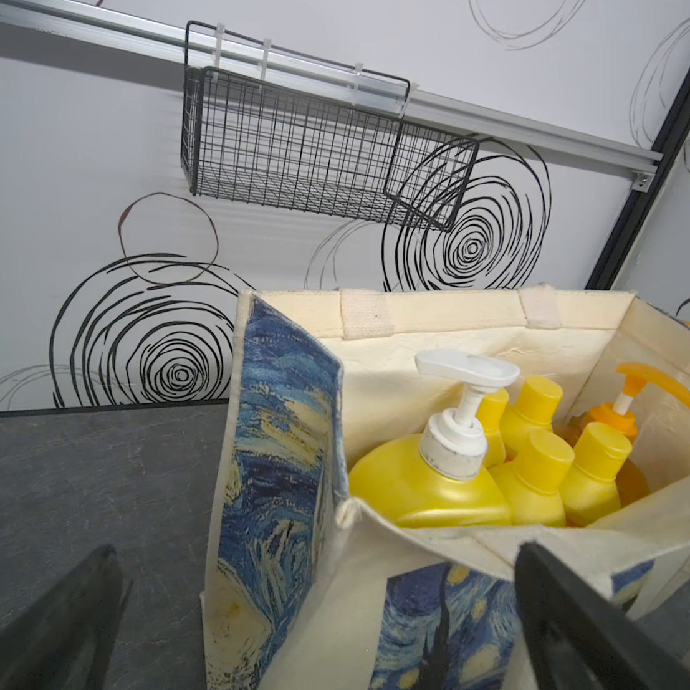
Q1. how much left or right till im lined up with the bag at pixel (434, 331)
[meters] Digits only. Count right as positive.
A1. 0.087

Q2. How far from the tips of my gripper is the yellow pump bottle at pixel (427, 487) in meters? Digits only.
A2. 0.160

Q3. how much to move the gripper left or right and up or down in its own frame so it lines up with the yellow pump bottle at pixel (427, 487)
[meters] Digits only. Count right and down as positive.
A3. 0.063, 0.098

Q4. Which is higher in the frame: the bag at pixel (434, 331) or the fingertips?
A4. the bag at pixel (434, 331)

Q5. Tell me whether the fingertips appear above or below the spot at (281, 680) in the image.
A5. above

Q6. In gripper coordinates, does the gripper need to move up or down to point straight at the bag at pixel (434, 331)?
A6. down

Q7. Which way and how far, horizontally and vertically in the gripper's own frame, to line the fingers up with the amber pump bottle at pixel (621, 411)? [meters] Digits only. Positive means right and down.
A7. 0.240, 0.120

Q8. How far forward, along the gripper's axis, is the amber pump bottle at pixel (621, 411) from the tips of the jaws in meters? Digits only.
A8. 0.201

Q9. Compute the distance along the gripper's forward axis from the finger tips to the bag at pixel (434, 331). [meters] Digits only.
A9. 0.210

